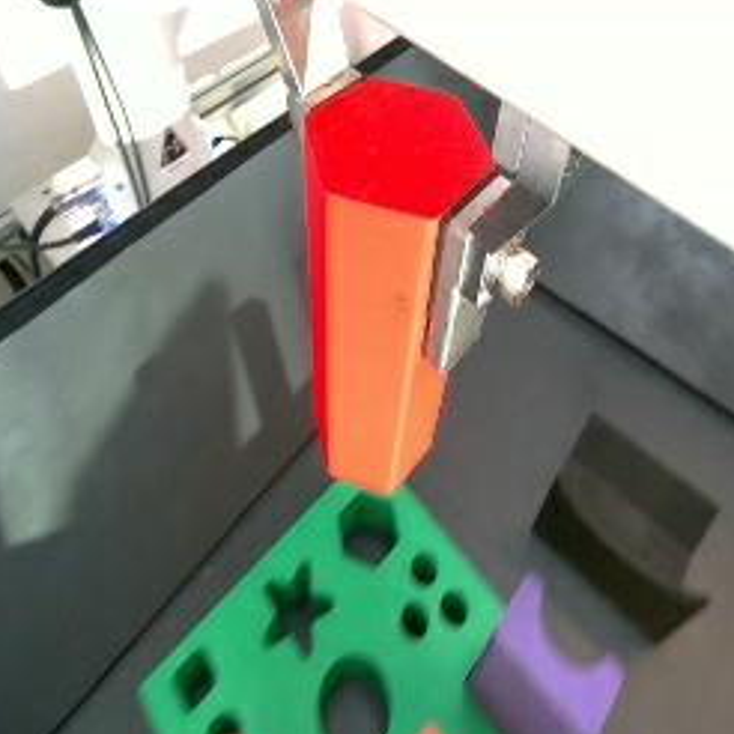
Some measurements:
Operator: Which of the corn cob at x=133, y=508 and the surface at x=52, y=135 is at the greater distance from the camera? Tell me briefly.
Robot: I can't find the corn cob in this picture.
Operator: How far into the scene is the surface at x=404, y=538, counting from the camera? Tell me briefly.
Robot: The surface at x=404, y=538 is at a depth of 38.5 cm.
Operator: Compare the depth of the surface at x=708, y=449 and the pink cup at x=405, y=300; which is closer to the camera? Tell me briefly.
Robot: I can't tell, because I don't see any pink cup.
